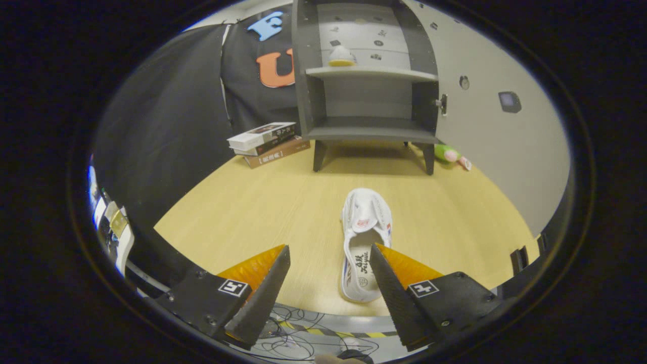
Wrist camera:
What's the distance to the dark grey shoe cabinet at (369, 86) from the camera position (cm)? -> ~40.8 cm
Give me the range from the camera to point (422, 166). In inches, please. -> ~17.1 in
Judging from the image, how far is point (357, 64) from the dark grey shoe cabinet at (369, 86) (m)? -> ~0.142 m
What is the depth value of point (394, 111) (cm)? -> ~44.8 cm
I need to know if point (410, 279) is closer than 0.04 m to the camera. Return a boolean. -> False
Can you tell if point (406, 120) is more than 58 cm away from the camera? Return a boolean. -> False
